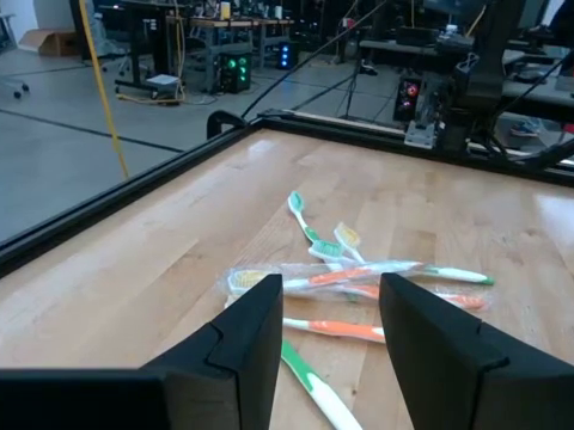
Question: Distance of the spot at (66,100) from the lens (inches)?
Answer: It's about 161.6 inches away.

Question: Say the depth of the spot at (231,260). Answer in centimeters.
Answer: Close to 37.7 centimeters.

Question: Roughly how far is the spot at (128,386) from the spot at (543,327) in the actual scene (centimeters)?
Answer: Straight line: 38.3 centimeters.

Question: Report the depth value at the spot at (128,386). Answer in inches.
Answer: It's 1.4 inches away.

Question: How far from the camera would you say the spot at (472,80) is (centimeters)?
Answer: Roughly 61.4 centimeters from the viewpoint.

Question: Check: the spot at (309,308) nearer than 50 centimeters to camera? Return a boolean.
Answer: True

